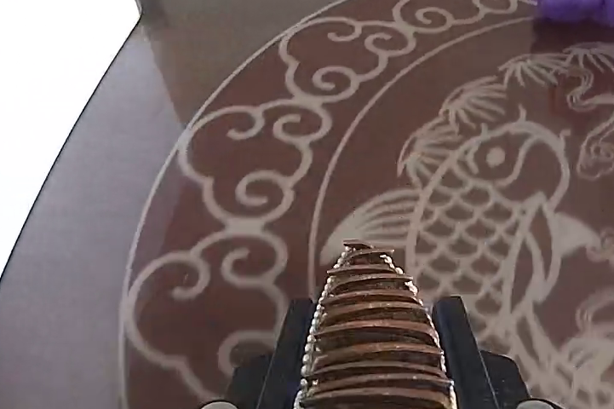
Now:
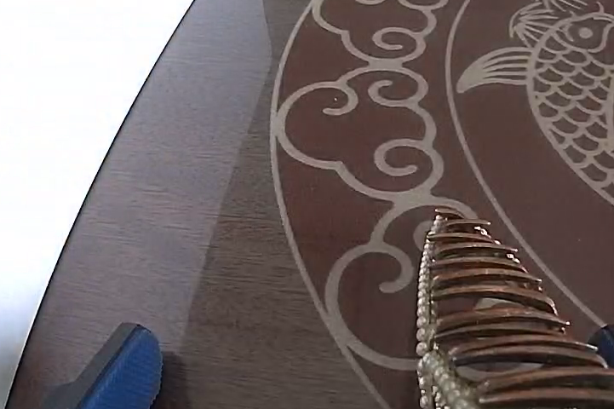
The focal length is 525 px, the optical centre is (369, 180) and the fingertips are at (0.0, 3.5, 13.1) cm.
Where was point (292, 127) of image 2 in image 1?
[140, 311]
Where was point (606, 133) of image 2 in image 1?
[500, 307]
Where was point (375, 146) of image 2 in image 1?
[220, 341]
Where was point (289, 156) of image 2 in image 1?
[134, 347]
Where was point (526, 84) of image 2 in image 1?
[406, 245]
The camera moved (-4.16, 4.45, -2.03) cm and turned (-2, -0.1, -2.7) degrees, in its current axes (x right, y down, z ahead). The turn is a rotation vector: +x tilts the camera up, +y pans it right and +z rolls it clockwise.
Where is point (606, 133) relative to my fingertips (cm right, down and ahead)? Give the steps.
In image 1: (500, 307)
Lens distortion: large, but it has little effect on this depth
Corrected for the turn = (500, 307) rotated by (2, 0.1, 2.7) degrees = (494, 294)
Disparity in y = 294 - 133 = 161 px
Pixels from centre = 294 - 180 = 114 px
Depth = (focal length * move down - pixels from centre * move ahead) / disparity = (525 * 4.45 - 114 * (-2.03)) / 161 = (2336.25 - (-231.42)) / 161 = 2567.67 / 161 = 15.9 cm
Right of the camera: about 7.8 cm
Down from the camera: about -1.6 cm
Offset = (right, down, depth) - fingertips = (7.8, -1.6, 15.9) - (0.0, 3.5, 13.1) = (7.8, -5.1, 2.8) cm
Would closing now pinch that exact spot? no
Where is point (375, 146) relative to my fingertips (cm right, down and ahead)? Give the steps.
In image 1: (220, 341)
Lens distortion: large, but it has little effect on this depth
Corrected for the turn = (220, 341) rotated by (2, 0.1, 2.7) degrees = (216, 314)
Disparity in y = 314 - 146 = 168 px
Pixels from centre = 314 - 180 = 134 px
Depth = (focal length * move down - pixels from centre * move ahead) / disparity = (525 * 4.45 - 134 * (-2.03)) / 168 = (2336.25 - (-272.02)) / 168 = 2608.27 / 168 = 15.5 cm
Right of the camera = (x - centre x) * depth / focal length = (375 - 369) * 15.5 / 525 = 0.2 cm
Down from the camera = (y - centre y) * depth / focal length = (146 - 180) * 15.5 / 525 = -1.0 cm
Offset = (right, down, depth) - fingertips = (0.2, -1.0, 15.5) - (0.0, 3.5, 13.1) = (0.2, -4.5, 2.4) cm
Would closing now pinch that exact spot? no
